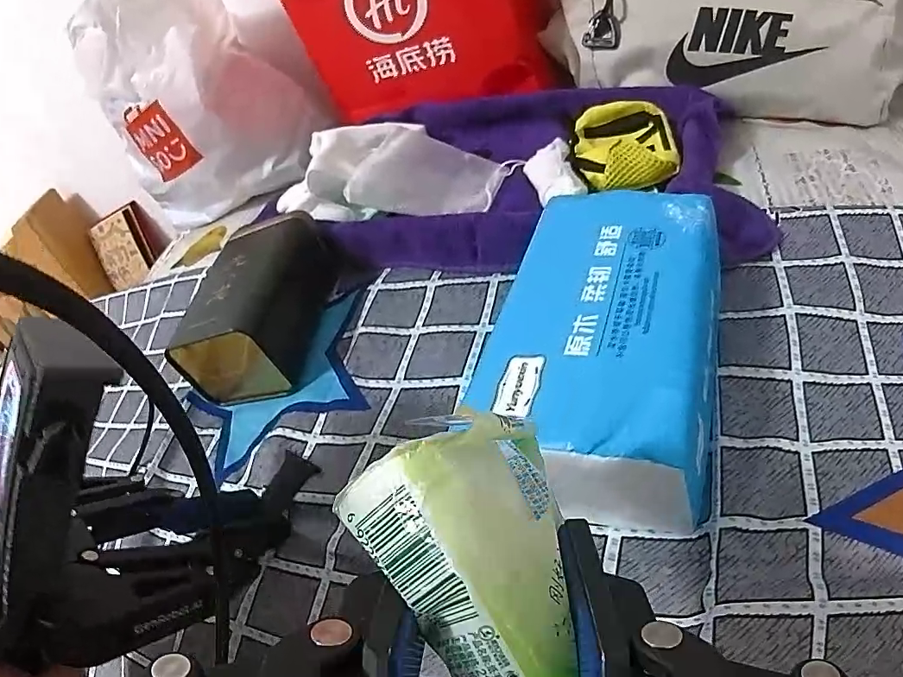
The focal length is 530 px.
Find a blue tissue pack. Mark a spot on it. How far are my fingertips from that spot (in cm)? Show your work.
Where the fingertips would meet: at (501, 544), depth ≈ 12.9 cm
Blue tissue pack: at (598, 350), depth ≈ 19.1 cm
Forward = object depth - fingertip depth = 19.1 - 12.9 = 6.2 cm
Right of the fingertips ≈ 3.6 cm
Down from the fingertips ≈ -5.4 cm
Straight-line distance = √(forward² + right² + down²) = √(6.2² + 3.6² + (-5.4)²) = 9.0 cm
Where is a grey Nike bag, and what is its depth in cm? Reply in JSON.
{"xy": [776, 18], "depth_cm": 30.6}
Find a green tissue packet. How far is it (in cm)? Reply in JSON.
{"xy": [454, 513], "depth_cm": 8.9}
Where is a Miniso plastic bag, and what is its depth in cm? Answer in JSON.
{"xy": [215, 127], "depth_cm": 43.8}
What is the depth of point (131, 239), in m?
0.79
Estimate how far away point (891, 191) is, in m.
0.28
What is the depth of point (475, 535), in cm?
8.9
